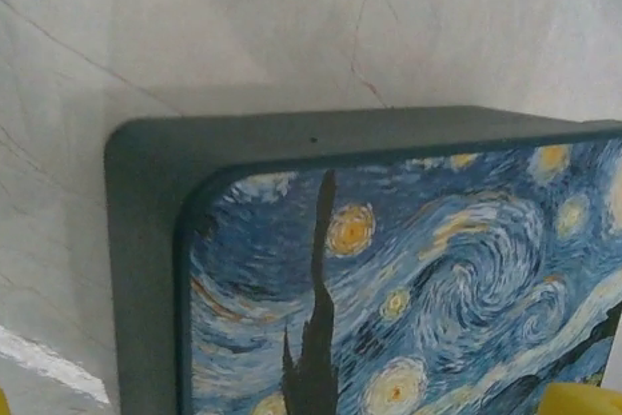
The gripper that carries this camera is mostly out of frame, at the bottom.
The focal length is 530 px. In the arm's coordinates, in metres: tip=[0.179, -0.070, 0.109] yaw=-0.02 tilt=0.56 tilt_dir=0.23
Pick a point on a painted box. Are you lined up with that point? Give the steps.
Painted box: pixel (410, 332)
Going straight down, the gripper lands at: (221, 356)
Error right in the image ≈ 0.053 m
Error up in the image ≈ -0.011 m, ignoring height (the point only appears above the landing spot because of the viewpoint)
Image right, in the arm's axes = (cos(yaw), sin(yaw)) = (cos(-0.02), sin(-0.02)) = (1.000, -0.020)
Image up, in the arm's axes = (-sin(yaw), cos(yaw)) = (0.020, 1.000)
Move = error right * image right + error up * image up = 0.053 * (1.000, -0.020) + (-0.011) * (0.020, 1.000) = (0.053, -0.012) m
Goal = tip + move = (0.179, -0.070) + (0.053, -0.012) = (0.232, -0.082) m
Distance to move = sqrt(0.053^2 + (-0.012)^2) = 0.054 m
Lined up (within 0.02 m)? 0.054 >= 0.02, so no
